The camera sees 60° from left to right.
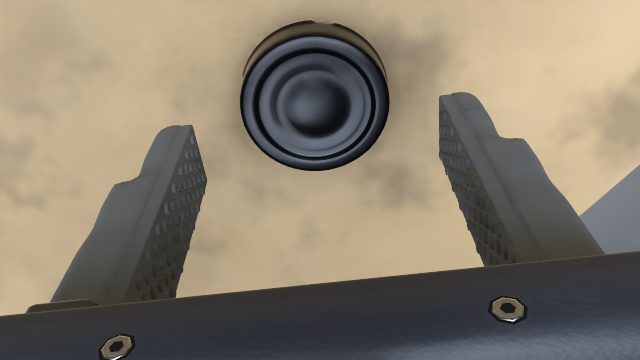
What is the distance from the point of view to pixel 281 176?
210 mm

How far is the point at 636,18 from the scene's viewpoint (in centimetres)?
18.0

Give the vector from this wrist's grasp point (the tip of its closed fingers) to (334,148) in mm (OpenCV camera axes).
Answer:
(5, 1, 27)

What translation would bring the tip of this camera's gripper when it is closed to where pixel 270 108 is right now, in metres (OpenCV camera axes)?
(-0.016, -0.012, 0.018)

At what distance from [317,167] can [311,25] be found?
1.88 inches

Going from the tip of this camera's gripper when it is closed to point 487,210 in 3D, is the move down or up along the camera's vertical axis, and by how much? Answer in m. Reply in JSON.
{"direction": "down", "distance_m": 0.018}

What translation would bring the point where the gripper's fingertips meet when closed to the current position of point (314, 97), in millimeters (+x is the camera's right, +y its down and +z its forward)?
(-1, -15, 16)

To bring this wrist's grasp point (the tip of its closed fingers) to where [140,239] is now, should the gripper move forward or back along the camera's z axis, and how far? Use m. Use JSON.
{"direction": "back", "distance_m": 0.049}

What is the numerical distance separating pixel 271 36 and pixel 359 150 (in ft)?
0.156

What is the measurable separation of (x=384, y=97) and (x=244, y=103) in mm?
45

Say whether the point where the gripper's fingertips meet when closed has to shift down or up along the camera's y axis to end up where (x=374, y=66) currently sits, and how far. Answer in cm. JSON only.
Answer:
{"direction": "up", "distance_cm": 2.4}

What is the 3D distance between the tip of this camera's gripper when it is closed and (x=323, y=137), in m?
0.025

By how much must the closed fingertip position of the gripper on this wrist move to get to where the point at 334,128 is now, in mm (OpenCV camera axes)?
(5, -5, 23)

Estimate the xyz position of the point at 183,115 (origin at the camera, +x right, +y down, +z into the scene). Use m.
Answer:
(-0.048, -0.023, 0.196)

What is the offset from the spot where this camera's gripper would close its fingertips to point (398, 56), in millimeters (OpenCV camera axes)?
(27, -29, 22)

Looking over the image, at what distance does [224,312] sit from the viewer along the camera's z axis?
76mm

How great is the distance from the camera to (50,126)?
7.75 inches

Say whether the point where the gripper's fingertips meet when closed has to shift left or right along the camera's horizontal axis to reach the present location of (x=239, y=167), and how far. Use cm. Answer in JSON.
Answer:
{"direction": "left", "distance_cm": 3.0}

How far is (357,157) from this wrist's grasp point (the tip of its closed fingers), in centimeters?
3.1

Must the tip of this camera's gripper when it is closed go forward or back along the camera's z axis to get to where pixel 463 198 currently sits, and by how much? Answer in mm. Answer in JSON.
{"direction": "back", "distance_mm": 25}
